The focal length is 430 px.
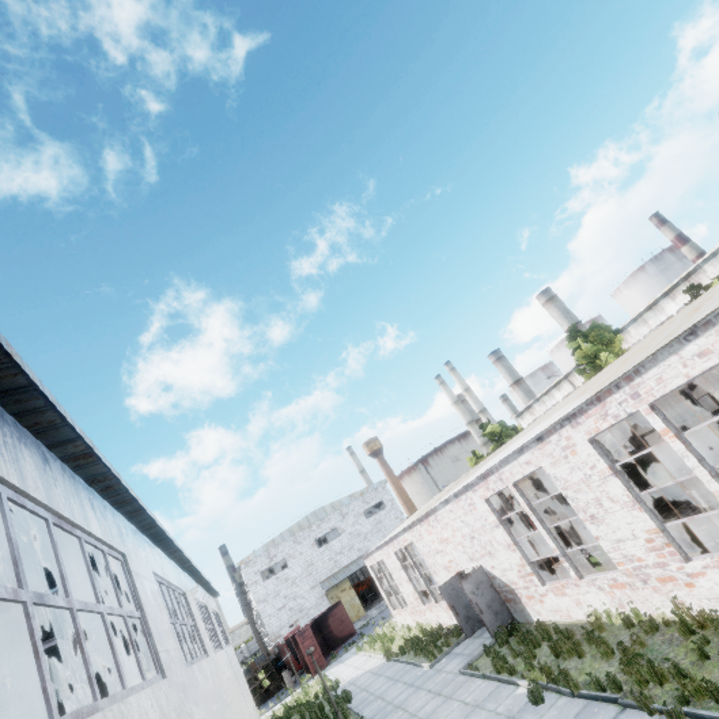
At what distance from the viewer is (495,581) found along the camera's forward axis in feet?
53.8

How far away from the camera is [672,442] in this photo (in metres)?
8.58

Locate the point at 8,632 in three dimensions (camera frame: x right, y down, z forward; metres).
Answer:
(-10.26, 8.06, 13.12)

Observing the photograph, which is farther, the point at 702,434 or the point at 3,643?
the point at 702,434

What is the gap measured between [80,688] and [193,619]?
18816 millimetres

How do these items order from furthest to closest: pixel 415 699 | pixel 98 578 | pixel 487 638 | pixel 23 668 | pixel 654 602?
pixel 487 638, pixel 415 699, pixel 23 668, pixel 98 578, pixel 654 602

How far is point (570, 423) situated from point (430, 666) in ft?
42.4

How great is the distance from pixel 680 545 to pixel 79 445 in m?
11.8

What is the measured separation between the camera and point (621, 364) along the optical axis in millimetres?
11185

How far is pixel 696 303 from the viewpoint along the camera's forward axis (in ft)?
35.9

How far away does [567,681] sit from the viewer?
988cm

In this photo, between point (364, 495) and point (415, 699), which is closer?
point (415, 699)

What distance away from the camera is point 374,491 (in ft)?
173

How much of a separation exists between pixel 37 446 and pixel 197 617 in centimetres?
1247

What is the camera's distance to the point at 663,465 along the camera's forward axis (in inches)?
735

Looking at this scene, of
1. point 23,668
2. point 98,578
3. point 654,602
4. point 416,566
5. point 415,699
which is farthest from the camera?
point 416,566

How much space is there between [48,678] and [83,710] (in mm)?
666

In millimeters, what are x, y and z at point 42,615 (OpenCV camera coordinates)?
(-9267, 7541, 13096)

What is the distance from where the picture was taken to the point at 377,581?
30011 millimetres

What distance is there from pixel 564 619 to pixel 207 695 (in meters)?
10.6

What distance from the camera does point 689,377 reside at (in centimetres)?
786

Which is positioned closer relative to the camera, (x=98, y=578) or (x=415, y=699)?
(x=98, y=578)

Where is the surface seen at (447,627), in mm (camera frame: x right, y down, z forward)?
(4507, 13504, 21715)
